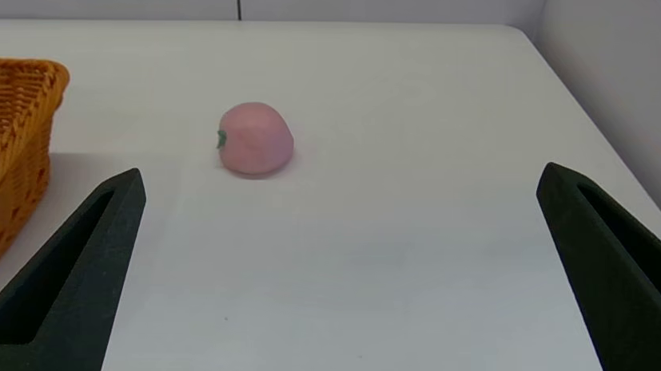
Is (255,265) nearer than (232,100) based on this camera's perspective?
Yes

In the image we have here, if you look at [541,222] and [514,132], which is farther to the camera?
[514,132]

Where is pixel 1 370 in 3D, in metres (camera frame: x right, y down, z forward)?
(-0.046, 0.026, 0.063)

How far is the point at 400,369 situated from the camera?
0.307 meters

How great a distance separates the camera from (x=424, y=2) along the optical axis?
2.233 ft

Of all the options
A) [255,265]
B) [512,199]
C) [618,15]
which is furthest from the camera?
[618,15]

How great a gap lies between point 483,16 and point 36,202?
582 mm

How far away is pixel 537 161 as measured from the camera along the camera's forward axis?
48.5cm

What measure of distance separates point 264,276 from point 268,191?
0.293 feet

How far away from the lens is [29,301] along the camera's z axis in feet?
0.261

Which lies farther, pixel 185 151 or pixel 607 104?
pixel 607 104

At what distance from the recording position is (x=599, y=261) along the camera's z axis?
10.5 cm

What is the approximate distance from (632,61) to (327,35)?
1.065 feet

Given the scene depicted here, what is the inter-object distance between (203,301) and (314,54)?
368mm

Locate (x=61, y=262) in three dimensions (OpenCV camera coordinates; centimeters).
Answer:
(-4.9, 1.4, 8.7)

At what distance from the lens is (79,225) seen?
9.4cm

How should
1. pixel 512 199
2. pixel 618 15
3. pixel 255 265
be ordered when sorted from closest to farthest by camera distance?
pixel 255 265, pixel 512 199, pixel 618 15

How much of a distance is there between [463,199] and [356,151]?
0.100m

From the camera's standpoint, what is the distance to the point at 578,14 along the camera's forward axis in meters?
0.633

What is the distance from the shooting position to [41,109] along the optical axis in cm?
34.1

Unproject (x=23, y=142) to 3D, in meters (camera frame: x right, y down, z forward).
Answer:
(-0.204, -0.030, 0.315)

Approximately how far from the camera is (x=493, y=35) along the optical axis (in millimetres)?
691

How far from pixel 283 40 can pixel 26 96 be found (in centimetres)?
33.0
